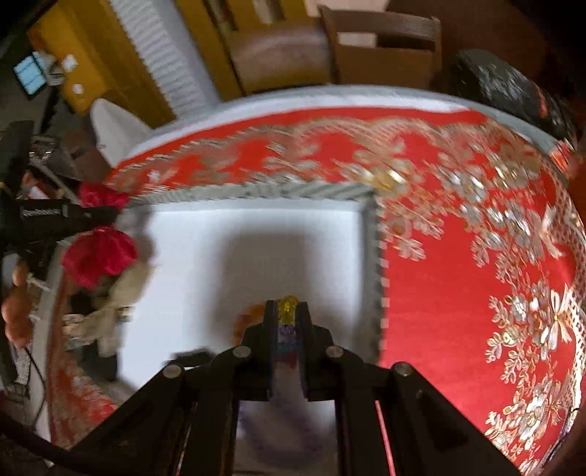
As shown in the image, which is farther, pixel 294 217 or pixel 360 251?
pixel 294 217

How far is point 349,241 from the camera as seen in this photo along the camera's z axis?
7.00 inches

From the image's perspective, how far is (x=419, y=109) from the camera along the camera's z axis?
0.25m

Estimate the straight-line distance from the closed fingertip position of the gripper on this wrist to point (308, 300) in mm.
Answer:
39

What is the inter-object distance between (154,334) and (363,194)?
0.737 feet

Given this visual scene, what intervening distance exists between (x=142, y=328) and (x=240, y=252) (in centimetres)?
13.0

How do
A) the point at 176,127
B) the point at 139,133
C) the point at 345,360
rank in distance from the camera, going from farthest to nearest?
the point at 139,133, the point at 176,127, the point at 345,360

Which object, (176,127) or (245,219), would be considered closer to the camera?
(245,219)

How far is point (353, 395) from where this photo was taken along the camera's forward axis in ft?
0.17

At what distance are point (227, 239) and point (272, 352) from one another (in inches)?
5.73

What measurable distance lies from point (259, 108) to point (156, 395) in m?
0.40

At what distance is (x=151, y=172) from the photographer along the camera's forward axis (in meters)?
0.32

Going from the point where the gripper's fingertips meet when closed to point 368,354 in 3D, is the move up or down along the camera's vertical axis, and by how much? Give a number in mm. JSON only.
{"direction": "down", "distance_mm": 28}

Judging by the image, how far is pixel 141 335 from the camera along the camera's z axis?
0.594 ft

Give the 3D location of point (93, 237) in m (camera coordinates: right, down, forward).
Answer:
(-0.185, -0.013, 0.161)

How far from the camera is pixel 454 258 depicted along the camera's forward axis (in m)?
0.15

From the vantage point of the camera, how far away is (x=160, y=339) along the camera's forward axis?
0.575 feet

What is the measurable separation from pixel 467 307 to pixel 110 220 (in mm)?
327

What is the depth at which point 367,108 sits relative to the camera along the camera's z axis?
26.8 centimetres

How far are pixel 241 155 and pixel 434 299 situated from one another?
267 mm

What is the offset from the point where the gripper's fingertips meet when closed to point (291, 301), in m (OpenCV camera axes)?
(0.004, -0.003, 0.018)

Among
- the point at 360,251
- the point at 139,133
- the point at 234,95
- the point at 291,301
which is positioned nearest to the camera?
the point at 291,301

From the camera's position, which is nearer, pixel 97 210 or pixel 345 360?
pixel 345 360

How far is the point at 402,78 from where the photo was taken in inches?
18.66

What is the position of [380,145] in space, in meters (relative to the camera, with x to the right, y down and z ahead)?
(0.114, -0.123, 0.225)

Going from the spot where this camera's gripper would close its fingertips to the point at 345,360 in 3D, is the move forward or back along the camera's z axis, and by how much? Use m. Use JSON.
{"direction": "back", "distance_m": 0.061}

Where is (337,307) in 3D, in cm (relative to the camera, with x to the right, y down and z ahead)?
(4.0, 4.1, 15.7)
